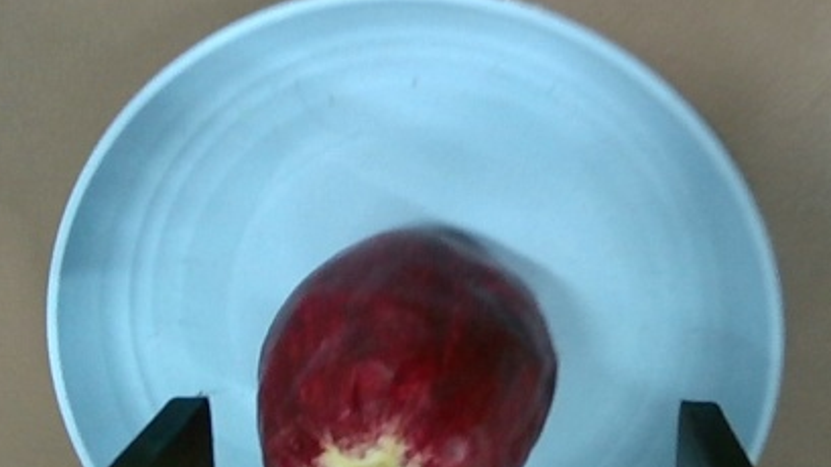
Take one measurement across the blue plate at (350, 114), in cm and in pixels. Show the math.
True size ≈ 19.6 cm
Edges: (49, 305), (779, 305)
Size in the image = 779 - 49 = 730 px
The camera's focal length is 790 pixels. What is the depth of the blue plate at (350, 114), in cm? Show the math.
Depth = focal length · true size / size in the image = 790 · 19.6 / 730 = 21.2 cm
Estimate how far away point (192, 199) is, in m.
0.22
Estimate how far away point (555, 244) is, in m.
0.23
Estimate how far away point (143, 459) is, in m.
0.12
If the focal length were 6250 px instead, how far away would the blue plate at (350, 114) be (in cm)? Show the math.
Depth = focal length · true size / size in the image = 6250 · 19.6 / 730 = 167.8 cm
